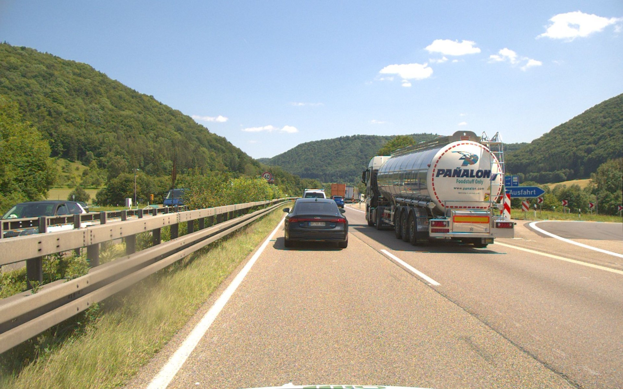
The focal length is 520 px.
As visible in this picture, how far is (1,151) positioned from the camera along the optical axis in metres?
41.1

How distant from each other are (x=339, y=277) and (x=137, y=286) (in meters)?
4.07

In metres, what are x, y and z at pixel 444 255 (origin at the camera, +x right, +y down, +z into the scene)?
(3.29, 1.59, 13.52)

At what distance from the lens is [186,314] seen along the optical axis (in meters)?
6.48

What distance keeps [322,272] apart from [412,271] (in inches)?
74.4

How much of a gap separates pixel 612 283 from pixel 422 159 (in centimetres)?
833

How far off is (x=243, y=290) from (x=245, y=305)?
981 mm

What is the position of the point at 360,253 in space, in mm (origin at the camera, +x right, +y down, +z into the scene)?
(1170, 1562, 13931)

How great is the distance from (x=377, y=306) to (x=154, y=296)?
300cm

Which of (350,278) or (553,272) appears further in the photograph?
(553,272)

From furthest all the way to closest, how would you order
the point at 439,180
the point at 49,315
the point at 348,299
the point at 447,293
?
the point at 439,180 → the point at 447,293 → the point at 348,299 → the point at 49,315

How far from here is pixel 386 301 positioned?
7.52 m

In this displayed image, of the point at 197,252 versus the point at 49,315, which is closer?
the point at 49,315

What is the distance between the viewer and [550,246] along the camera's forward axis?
643 inches

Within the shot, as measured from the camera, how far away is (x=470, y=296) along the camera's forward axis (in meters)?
8.05

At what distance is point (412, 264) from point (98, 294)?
7887 mm

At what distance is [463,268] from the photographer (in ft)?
36.4

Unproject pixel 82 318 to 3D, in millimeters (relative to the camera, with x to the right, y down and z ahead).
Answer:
(-2195, 1134, 4903)

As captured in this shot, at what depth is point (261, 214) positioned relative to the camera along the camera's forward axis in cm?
2569

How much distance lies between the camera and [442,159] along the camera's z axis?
588 inches

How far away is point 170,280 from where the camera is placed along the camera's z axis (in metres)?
7.67

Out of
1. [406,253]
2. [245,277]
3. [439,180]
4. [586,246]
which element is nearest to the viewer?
[245,277]

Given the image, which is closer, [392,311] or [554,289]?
[392,311]
